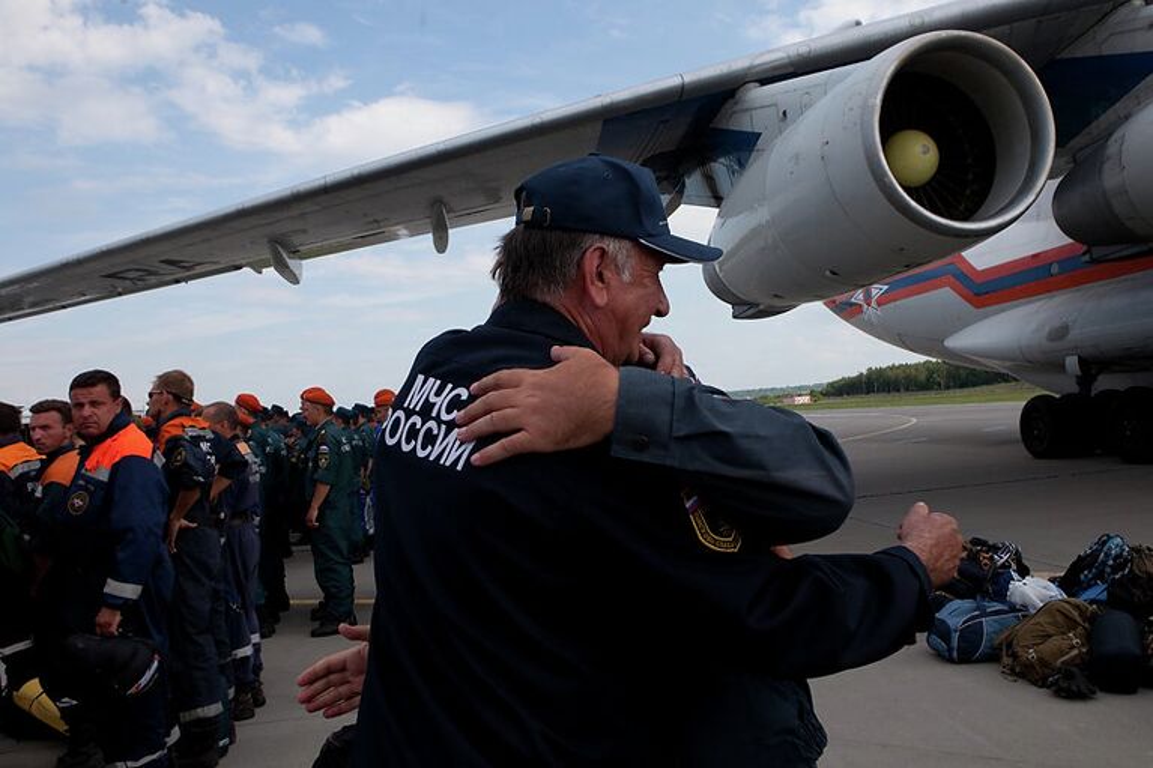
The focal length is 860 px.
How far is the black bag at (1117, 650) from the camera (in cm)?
350.4
